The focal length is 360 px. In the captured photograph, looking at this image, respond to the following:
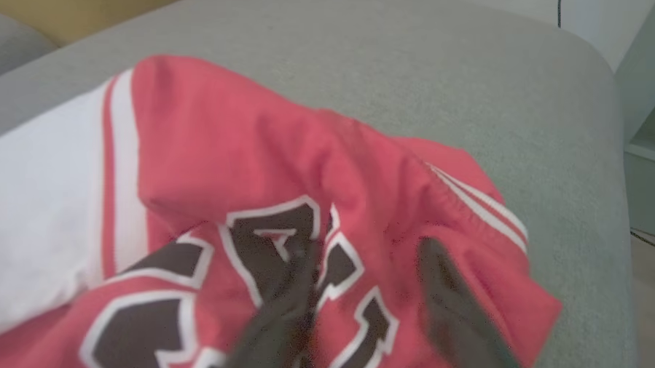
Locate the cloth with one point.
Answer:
(213, 152)

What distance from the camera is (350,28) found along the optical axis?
1.267ft

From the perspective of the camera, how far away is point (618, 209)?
0.222 m

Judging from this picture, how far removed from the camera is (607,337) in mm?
159

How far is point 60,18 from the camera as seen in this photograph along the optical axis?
1.674ft

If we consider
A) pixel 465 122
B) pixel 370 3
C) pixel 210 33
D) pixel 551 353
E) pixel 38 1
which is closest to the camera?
pixel 551 353

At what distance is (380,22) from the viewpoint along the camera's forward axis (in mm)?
402

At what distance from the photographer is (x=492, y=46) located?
1.194 feet

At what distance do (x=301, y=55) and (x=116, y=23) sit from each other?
0.326 m

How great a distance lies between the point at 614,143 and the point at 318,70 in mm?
250

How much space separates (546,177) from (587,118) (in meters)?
0.098

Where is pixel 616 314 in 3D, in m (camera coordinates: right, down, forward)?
(0.157, 0.070, 0.169)

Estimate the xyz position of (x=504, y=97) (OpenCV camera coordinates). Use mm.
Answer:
(151, -75, 296)

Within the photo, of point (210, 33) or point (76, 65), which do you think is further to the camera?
point (210, 33)

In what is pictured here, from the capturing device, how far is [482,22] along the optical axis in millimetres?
412

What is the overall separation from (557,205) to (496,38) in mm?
239

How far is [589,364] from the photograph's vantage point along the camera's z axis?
0.148 metres

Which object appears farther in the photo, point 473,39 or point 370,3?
point 370,3
